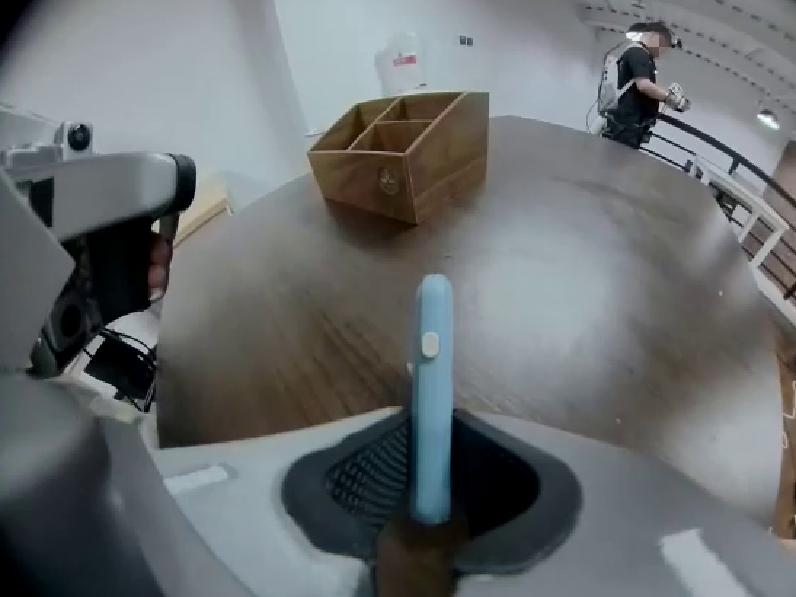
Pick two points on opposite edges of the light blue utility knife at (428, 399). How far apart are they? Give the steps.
True size ≈ 1.7 cm
Edge pixels: (411, 399), (453, 399)
Size in pixels = 453 − 411 = 42 px
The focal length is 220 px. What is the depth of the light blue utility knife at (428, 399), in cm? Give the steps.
Depth = focal length × true size / size in pixels = 220 × 1.7 / 42 = 8.9 cm
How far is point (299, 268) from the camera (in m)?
0.200
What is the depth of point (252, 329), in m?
0.158
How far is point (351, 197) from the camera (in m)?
0.256
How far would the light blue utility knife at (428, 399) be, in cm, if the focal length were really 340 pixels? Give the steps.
Depth = focal length × true size / size in pixels = 340 × 1.7 / 42 = 13.8 cm
